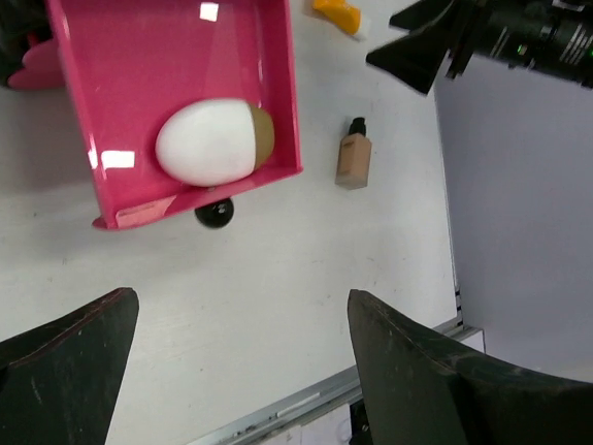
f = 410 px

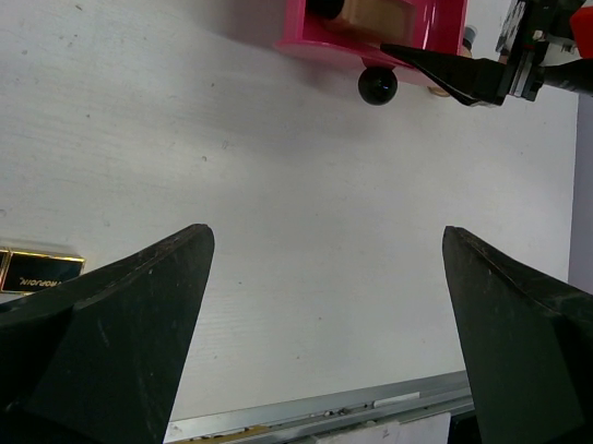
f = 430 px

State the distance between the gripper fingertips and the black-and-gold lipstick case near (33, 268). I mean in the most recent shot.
7.3 inches

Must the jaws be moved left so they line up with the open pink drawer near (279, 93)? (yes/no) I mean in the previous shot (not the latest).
no

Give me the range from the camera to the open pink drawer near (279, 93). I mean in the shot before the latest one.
12.7 inches

